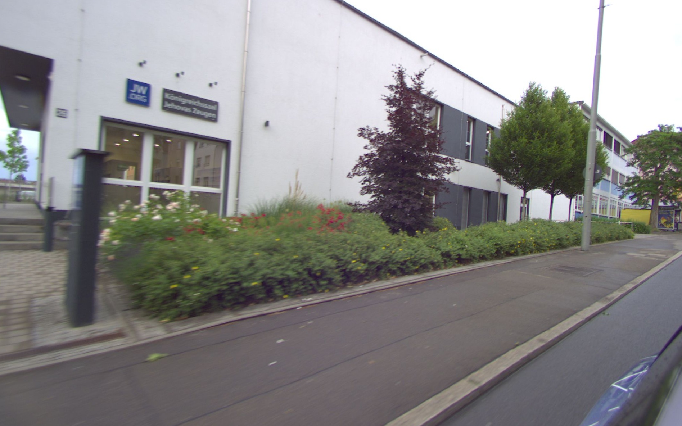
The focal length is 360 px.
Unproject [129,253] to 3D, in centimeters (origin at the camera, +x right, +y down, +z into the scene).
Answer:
(-305, 56, 511)

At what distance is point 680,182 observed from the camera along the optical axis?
1333 inches

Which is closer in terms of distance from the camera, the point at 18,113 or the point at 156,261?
the point at 156,261

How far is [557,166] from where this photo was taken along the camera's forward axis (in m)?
17.3

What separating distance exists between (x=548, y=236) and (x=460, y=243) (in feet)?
15.9

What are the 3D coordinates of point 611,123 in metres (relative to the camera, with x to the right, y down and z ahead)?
(28.11, -9.00, 37.43)

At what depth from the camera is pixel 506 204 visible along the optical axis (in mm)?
25455

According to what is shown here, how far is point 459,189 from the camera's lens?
20.9m

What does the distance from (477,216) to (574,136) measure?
656 centimetres

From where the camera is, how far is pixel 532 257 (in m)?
9.87

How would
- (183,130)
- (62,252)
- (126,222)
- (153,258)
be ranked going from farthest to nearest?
1. (183,130)
2. (62,252)
3. (126,222)
4. (153,258)

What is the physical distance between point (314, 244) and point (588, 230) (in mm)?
14053

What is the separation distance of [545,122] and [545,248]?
27.9ft

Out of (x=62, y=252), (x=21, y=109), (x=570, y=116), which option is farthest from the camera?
(x=570, y=116)

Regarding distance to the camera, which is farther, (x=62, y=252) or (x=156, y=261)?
(x=62, y=252)

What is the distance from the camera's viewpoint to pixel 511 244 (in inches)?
403

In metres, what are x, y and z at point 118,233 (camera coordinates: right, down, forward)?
(-3.57, 0.32, 5.69)

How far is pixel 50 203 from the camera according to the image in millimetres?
8521

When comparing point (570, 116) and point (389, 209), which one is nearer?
point (389, 209)

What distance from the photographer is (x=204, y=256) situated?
475cm

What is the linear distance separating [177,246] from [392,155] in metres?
7.89

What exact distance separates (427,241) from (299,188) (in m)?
4.71

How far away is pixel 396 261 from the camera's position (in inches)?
281
